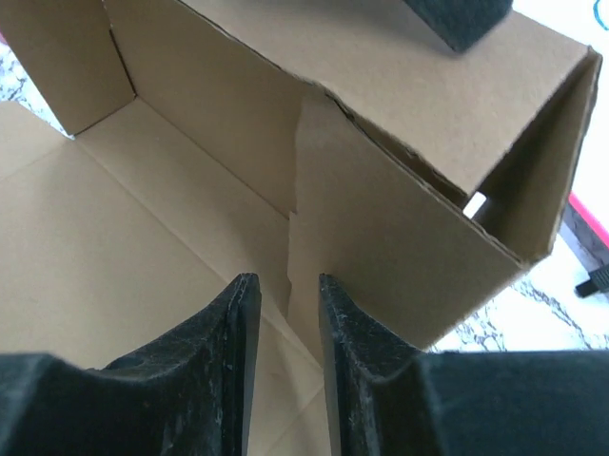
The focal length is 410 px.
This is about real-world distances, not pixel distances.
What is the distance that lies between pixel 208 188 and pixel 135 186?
1.99 inches

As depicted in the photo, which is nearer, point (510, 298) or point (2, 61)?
point (510, 298)

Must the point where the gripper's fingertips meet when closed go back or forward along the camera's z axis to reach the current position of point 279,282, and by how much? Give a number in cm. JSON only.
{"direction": "forward", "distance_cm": 10.5}

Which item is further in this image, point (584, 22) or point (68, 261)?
point (584, 22)

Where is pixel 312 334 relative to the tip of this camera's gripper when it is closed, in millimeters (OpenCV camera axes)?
(10, 36, 67)

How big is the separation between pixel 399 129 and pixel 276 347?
182 millimetres

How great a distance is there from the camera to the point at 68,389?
0.119ft

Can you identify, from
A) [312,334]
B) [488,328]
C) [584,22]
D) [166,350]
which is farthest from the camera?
[584,22]

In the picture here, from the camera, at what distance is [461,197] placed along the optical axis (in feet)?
0.250

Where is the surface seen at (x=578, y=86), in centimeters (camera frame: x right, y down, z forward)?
(6.4, -3.3, 9.6)

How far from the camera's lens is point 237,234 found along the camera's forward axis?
0.890 feet

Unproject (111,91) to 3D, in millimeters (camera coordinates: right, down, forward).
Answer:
(-143, -101, 304)

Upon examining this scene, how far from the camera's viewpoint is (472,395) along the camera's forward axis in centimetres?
3.1

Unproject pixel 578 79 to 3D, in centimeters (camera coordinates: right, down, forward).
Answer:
(6.4, -3.5, 9.7)

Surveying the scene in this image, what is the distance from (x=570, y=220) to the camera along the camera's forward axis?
0.977 feet

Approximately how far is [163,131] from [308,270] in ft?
0.692

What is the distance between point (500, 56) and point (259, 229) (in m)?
0.202

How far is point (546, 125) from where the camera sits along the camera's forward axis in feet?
0.339

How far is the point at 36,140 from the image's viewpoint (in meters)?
0.301

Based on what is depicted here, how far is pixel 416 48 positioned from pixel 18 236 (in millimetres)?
270

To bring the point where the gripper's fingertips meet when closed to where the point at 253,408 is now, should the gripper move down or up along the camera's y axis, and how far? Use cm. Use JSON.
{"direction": "down", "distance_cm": 7.5}

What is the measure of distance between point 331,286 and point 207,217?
17.0 cm

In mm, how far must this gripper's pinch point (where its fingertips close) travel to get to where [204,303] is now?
112

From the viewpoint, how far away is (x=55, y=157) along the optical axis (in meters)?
0.294

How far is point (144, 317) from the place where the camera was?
23.7 centimetres

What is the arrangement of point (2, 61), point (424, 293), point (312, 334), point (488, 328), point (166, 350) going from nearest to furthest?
1. point (166, 350)
2. point (424, 293)
3. point (312, 334)
4. point (488, 328)
5. point (2, 61)

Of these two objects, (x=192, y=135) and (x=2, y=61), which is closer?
(x=192, y=135)
